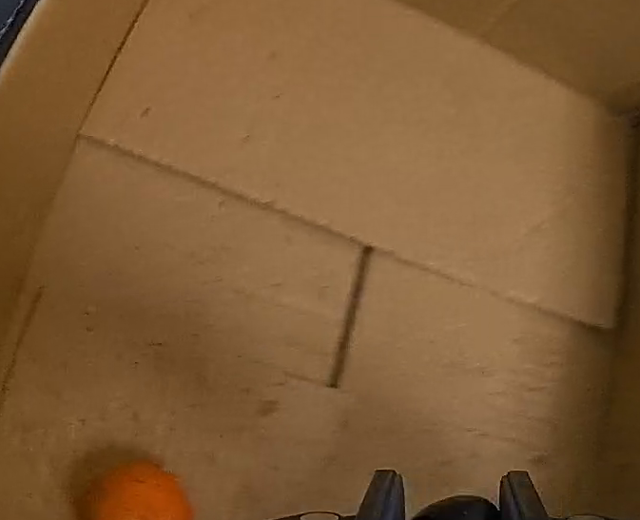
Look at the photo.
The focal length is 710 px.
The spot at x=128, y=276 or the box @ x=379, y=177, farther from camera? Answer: the box @ x=379, y=177
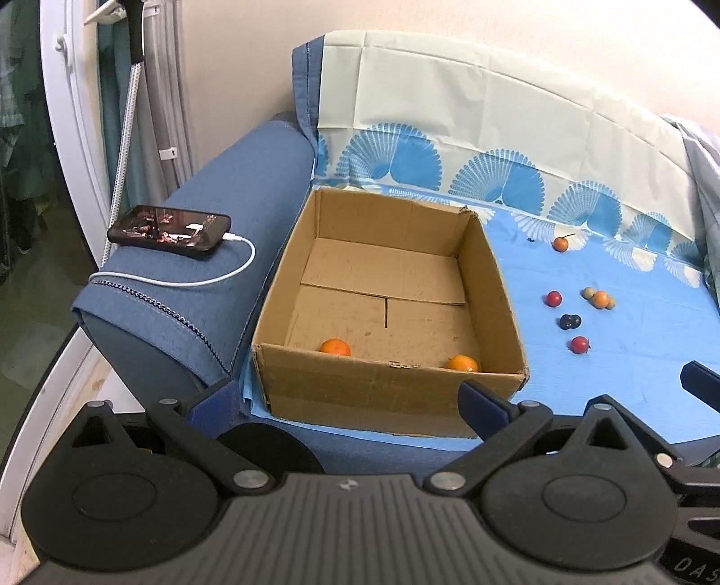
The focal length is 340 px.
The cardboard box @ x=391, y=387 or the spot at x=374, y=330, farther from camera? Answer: the spot at x=374, y=330
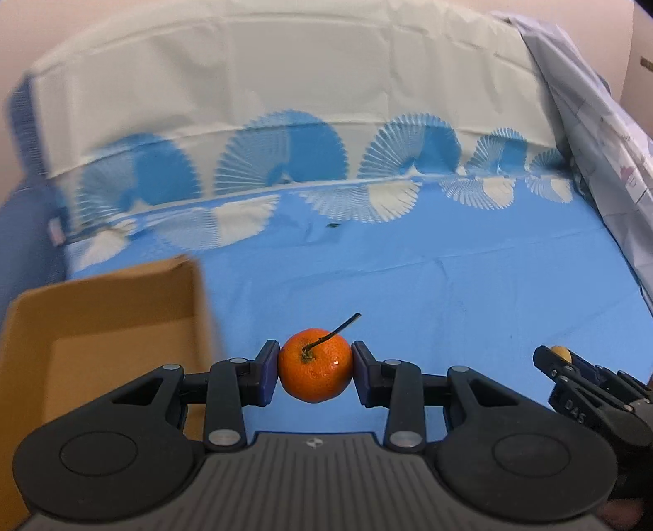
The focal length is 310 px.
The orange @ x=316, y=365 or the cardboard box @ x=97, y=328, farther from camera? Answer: the cardboard box
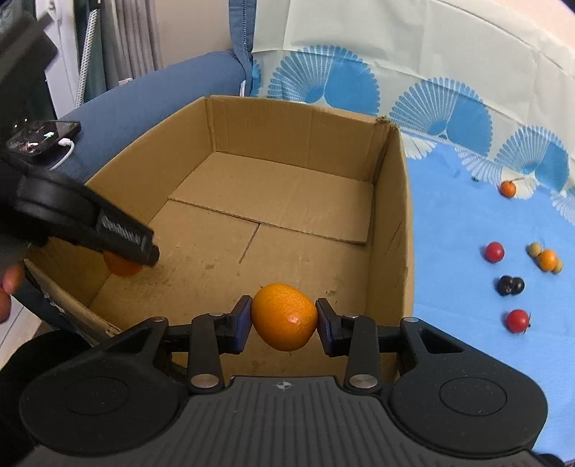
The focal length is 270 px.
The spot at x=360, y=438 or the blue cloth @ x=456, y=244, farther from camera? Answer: the blue cloth @ x=456, y=244
